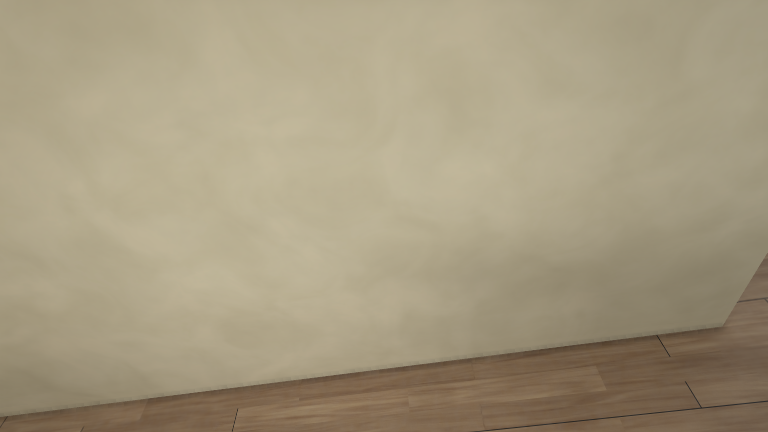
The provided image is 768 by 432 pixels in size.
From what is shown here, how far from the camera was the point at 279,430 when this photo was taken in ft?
7.166

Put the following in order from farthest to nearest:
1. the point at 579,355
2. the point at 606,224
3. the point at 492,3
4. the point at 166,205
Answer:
the point at 579,355, the point at 606,224, the point at 166,205, the point at 492,3

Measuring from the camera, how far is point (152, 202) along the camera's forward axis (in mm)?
1495

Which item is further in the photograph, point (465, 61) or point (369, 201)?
point (369, 201)

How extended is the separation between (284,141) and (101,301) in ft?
4.227

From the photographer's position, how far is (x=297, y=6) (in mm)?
1075

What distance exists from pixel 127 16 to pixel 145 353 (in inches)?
70.03

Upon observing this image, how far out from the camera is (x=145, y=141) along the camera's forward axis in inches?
52.30

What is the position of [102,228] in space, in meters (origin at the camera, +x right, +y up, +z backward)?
(-1.104, -0.049, -1.573)

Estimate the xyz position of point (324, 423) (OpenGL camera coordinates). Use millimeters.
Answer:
(-321, -1120, -2164)

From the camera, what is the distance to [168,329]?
2025 mm

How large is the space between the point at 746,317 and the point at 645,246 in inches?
39.60

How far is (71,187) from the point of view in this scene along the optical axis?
1442 mm

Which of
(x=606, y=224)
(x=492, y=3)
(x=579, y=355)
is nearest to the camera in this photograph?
(x=492, y=3)

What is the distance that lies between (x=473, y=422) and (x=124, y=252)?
5.910ft

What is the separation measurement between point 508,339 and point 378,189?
4.045ft

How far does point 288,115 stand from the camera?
1280 millimetres

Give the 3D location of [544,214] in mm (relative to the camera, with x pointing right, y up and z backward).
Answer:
(633, 6, -1581)

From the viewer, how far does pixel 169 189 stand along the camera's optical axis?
1458 mm

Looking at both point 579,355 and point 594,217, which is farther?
point 579,355

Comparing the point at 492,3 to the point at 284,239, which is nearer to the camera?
the point at 492,3

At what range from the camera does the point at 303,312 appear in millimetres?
1959

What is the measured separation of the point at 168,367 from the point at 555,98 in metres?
2.363
